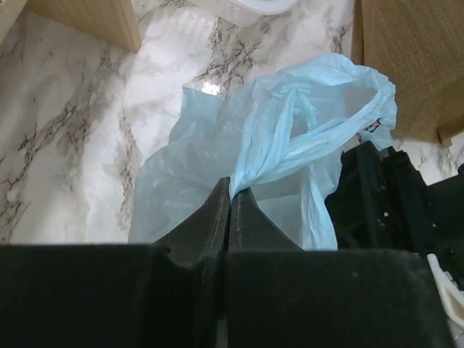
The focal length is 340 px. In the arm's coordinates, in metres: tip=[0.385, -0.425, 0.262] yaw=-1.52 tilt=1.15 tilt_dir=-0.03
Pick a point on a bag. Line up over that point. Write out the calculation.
Bag: pixel (276, 136)
Where the gripper would land: (234, 186)
Error right in the image ≈ 0.017 m
Error up in the image ≈ 0.021 m
Image right, in the arm's axes = (cos(yaw), sin(yaw)) = (cos(-1.52), sin(-1.52)) = (0.051, -0.999)
Image up, in the arm's axes = (-sin(yaw), cos(yaw)) = (0.999, 0.051)
Move = error right × image right + error up × image up = 0.017 × (0.051, -0.999) + 0.021 × (0.999, 0.051) = (0.022, -0.016) m
Goal = tip + move = (0.385, -0.425) + (0.022, -0.016) = (0.407, -0.441) m
Distance to move = √(0.022² + (-0.016)²) = 0.027 m
Lined up already (within 0.02 m)? 0.027 ≥ 0.02, so no
